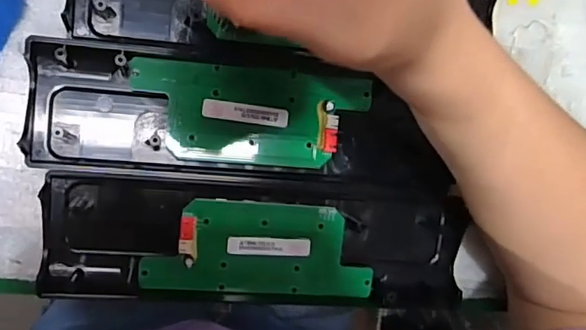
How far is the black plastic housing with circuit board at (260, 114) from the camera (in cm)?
28.6
